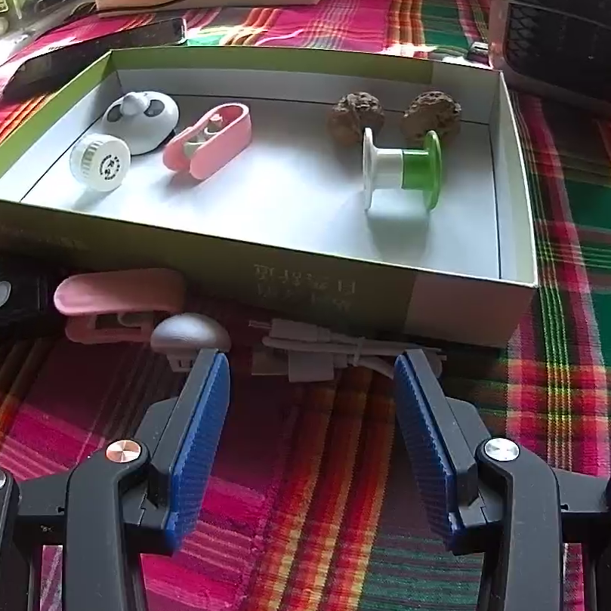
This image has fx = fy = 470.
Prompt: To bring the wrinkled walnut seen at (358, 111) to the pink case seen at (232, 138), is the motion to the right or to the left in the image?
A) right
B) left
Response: B) left

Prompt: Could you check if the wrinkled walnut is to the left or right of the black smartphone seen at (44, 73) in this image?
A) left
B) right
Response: B) right

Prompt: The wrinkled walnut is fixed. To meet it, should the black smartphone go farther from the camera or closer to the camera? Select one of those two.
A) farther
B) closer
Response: B) closer

